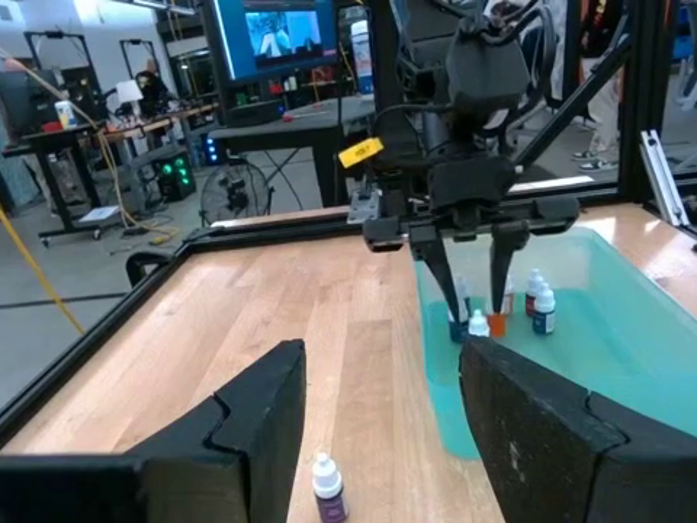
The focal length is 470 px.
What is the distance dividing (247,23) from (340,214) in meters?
0.72

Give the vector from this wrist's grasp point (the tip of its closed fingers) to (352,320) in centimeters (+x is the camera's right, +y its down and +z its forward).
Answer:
(-0.3, 4.6, 41.6)

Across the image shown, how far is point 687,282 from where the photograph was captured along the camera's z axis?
19.32 inches

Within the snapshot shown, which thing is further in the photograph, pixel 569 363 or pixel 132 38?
pixel 132 38

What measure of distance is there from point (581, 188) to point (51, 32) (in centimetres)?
545.0

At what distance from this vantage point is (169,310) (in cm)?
62.5

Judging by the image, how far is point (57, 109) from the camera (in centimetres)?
371.6

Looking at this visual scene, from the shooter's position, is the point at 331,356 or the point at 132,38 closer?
the point at 331,356

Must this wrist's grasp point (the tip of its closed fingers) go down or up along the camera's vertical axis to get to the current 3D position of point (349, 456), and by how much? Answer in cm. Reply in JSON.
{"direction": "down", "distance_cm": 12.3}

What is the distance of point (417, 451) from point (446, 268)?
0.15m

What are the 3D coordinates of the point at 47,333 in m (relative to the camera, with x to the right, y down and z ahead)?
(-1.728, 0.413, 2.622)

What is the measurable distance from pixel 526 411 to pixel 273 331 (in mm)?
470

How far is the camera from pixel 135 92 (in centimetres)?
444.6

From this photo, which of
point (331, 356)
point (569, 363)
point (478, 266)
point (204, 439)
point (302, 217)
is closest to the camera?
point (204, 439)

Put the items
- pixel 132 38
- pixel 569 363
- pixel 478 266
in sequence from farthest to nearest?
pixel 132 38
pixel 478 266
pixel 569 363

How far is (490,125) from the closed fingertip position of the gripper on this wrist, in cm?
32.2

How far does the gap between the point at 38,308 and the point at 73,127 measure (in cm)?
152.4

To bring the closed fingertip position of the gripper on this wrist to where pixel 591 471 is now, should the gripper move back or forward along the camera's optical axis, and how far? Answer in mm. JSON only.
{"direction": "back", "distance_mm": 50}

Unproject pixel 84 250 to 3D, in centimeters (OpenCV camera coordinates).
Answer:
(-215.1, -8.8, 375.5)

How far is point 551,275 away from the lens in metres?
0.51

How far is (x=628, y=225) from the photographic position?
64.8 cm

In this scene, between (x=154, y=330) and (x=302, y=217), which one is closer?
(x=154, y=330)

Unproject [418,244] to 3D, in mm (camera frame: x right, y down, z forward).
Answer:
(60, -14, 405)

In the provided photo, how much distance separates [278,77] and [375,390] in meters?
1.20

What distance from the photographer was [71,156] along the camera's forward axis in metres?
3.84

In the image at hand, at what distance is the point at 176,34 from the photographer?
17.607 feet

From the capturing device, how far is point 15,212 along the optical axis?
483.4 centimetres
